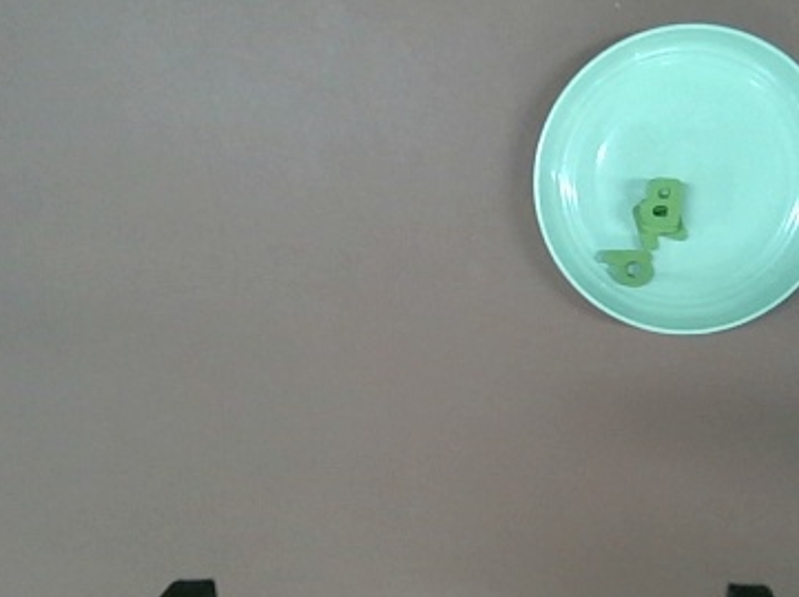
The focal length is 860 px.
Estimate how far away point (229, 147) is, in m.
0.59
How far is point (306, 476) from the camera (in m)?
0.63
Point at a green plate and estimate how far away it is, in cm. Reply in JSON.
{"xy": [707, 109], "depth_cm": 56.8}
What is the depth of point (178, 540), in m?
0.64
